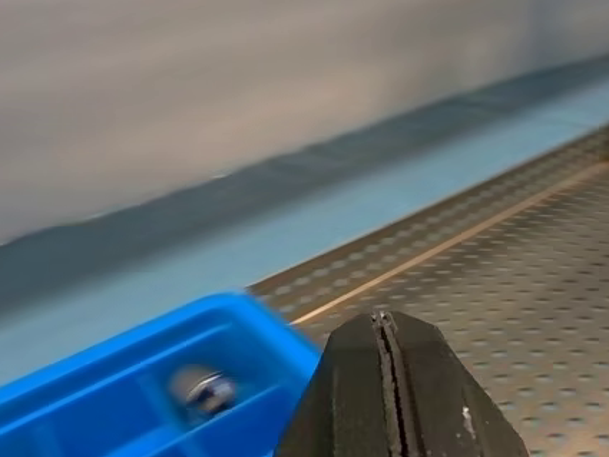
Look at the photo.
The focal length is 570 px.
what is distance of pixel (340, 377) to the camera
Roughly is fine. 8 centimetres
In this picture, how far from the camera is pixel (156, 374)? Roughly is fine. 30 centimetres
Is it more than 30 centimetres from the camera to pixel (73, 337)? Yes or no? yes
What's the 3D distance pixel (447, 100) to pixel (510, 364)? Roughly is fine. 56 centimetres
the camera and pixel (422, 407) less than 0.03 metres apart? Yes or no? no
